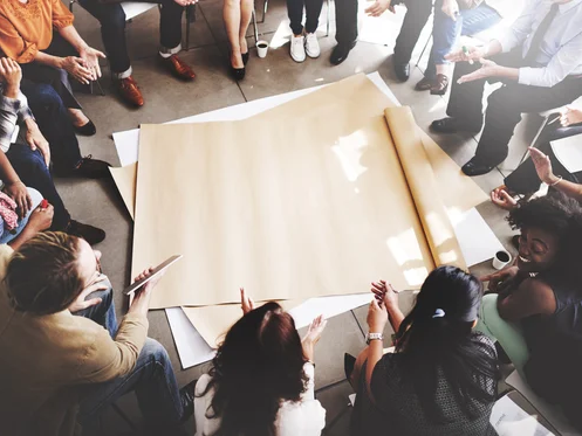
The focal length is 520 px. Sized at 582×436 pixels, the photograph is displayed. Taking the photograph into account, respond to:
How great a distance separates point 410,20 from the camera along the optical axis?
3.42 meters

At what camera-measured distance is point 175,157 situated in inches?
120

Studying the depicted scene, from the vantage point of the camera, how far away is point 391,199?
289cm

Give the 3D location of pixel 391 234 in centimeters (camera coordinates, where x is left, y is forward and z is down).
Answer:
(-53, 275, 9)

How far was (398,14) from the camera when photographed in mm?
4040

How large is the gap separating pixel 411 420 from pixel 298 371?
382mm

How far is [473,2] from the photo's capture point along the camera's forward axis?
3233 millimetres

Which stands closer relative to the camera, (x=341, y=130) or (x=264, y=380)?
(x=264, y=380)

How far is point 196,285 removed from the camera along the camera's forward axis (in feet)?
8.37

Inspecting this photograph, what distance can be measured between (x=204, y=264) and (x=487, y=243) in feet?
4.92

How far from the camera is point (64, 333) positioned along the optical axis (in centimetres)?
151

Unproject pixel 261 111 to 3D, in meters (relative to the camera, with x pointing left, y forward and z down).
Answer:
(0.19, 3.34, -0.68)

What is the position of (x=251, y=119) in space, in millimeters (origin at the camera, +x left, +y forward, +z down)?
(251, 3266, -618)

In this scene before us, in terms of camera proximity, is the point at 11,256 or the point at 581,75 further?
the point at 581,75

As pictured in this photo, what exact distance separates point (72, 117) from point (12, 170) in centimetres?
90

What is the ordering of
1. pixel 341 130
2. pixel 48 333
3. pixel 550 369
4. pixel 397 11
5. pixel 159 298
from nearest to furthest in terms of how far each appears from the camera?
pixel 48 333, pixel 550 369, pixel 159 298, pixel 341 130, pixel 397 11

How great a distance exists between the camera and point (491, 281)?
2.43 m

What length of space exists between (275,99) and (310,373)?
210cm

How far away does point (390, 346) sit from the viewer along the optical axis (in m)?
2.43

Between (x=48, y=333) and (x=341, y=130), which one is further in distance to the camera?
(x=341, y=130)

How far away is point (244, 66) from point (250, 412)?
2.64 meters

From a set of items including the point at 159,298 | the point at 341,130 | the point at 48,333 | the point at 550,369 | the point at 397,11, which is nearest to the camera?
the point at 48,333

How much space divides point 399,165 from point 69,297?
2.07 m
